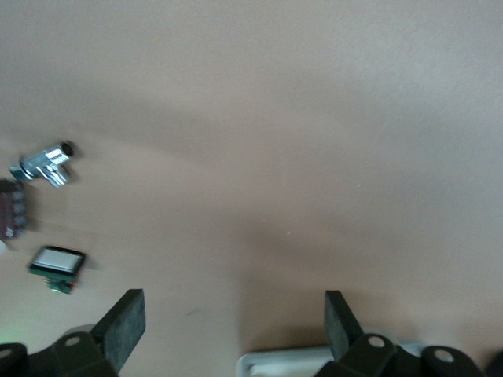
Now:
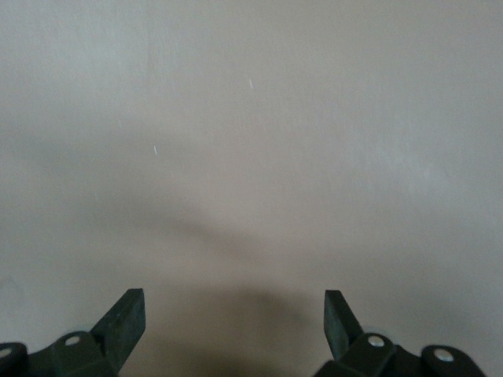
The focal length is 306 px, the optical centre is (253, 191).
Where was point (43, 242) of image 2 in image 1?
[216, 291]
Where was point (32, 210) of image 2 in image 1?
[207, 276]
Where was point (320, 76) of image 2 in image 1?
[409, 178]
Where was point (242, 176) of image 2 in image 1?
[348, 243]
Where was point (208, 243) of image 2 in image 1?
[324, 281]
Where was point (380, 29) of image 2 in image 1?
[459, 141]
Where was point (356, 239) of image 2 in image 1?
[422, 269]
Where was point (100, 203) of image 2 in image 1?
[252, 268]
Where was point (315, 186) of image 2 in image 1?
[398, 243]
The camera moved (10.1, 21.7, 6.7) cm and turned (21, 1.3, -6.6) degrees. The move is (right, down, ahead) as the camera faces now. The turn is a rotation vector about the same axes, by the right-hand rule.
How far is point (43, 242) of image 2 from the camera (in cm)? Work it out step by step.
Same point in image 1: (216, 291)
Lens distortion: small
With the camera's turn undone = (216, 291) rotated by (-21, -1.3, 6.6) degrees = (179, 433)
Shift in y = 433 - 242 = 191 px
Pixels from centre = 433 - 191 = 242 px
Depth = (focal length * move down - pixels from centre * move ahead) / shift = (306 * 21.7 - 242 * 6.7) / 191 = (6640.2 - 1621.4) / 191 = 5018.8 / 191 = 26.3 cm
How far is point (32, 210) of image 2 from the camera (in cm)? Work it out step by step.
Same point in image 1: (207, 276)
Lens distortion: small
With the camera's turn undone = (207, 276) rotated by (-21, -1.3, 6.6) degrees = (171, 410)
Shift in y = 410 - 210 = 200 px
Pixels from centre = 410 - 191 = 219 px
Depth = (focal length * move down - pixels from centre * move ahead) / shift = (306 * 21.7 - 219 * 6.7) / 200 = (6640.2 - 1467.3) / 200 = 5172.9 / 200 = 25.9 cm
